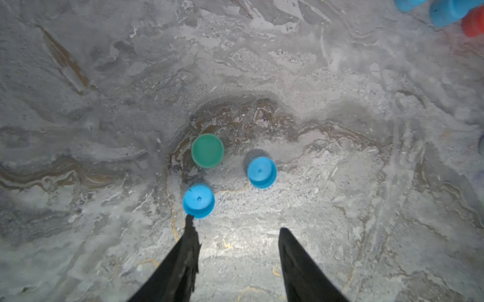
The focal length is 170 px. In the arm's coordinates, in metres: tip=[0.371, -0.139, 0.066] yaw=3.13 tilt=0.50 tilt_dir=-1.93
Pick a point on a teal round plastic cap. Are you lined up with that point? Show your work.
Teal round plastic cap: at (207, 147)
Where the gripper would land: (227, 203)
Offset right in the image ≈ -0.017 m
Offset up in the image ≈ 0.047 m
Image right, in the arm's axes = (cos(yaw), sin(yaw)) = (cos(3.13), sin(3.13)) = (-1.000, 0.012)
Image up, in the arm's axes = (-sin(yaw), cos(yaw)) = (-0.012, -1.000)
Move = offset right × image right + offset up × image up = -0.017 × (-1.000, 0.012) + 0.047 × (-0.012, -1.000) = (0.016, -0.047) m
Target = tip + move = (0.371, -0.139) + (0.016, -0.047) = (0.387, -0.186) m
Length of the move = √(0.016² + (-0.047)²) = 0.050 m
Lined up (within 0.02 m)? 0.050 ≥ 0.02, so no
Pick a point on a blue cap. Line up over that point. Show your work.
Blue cap: at (199, 198)
Where the gripper would land: (227, 203)
Offset right in the image ≈ -0.023 m
Offset up in the image ≈ 0.007 m
Image right, in the arm's axes = (cos(yaw), sin(yaw)) = (cos(3.13), sin(3.13)) = (-1.000, 0.012)
Image up, in the arm's axes = (-sin(yaw), cos(yaw)) = (-0.012, -1.000)
Move = offset right × image right + offset up × image up = -0.023 × (-1.000, 0.012) + 0.007 × (-0.012, -1.000) = (0.023, -0.007) m
Target = tip + move = (0.371, -0.139) + (0.023, -0.007) = (0.394, -0.146) m
Length of the move = √(0.023² + (-0.007)²) = 0.024 m
Lined up before moving (within 0.02 m)? 0.024 ≥ 0.02, so no
